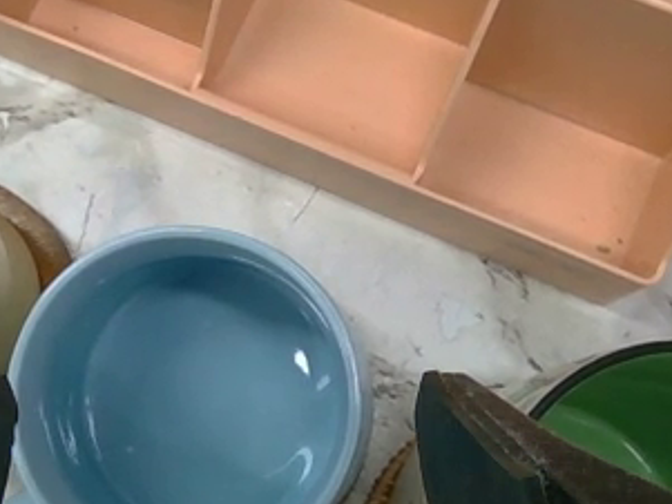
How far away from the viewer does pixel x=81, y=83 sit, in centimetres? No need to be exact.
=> 33 centimetres.
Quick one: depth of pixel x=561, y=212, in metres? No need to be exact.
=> 0.33 metres.
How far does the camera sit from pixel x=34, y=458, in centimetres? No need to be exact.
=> 22 centimetres.
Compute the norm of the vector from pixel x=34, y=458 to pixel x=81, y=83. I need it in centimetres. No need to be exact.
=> 16 centimetres.
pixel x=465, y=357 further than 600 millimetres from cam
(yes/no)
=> No.
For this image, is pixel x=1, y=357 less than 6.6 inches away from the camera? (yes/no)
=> No.
